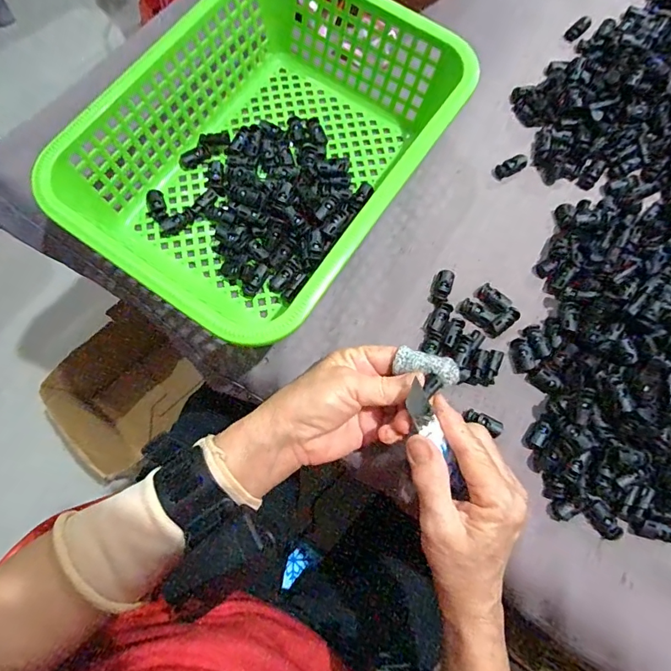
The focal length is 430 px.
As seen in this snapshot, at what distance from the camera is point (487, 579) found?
0.869 feet

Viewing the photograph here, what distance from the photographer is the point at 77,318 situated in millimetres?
870

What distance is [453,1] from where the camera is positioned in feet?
1.485

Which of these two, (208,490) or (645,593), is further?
(645,593)

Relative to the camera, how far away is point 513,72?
17.25 inches

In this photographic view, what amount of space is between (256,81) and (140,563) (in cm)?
41.7

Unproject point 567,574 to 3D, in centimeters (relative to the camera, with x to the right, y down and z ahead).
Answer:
(17.0, 17.6, 32.6)

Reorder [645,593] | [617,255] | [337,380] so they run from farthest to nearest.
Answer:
[617,255] > [645,593] > [337,380]

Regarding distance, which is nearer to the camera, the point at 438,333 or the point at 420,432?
the point at 420,432

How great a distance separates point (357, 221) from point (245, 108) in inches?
7.98

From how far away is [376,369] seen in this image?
0.311 m

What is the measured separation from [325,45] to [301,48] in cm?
2.8

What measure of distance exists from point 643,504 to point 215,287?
1.197ft

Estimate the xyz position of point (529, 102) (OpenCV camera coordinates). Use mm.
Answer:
(183, -222, 419)

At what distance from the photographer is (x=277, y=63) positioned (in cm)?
41.5

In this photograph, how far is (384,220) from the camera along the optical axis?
38.0 cm

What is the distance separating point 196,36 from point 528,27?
34.2cm

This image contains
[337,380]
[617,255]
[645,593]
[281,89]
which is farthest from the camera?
[281,89]

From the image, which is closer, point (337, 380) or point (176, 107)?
point (337, 380)

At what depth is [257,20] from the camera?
386mm

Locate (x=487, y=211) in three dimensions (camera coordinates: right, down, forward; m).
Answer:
(0.136, -0.112, 0.395)

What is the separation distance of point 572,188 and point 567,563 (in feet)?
1.035

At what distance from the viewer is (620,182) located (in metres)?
0.403
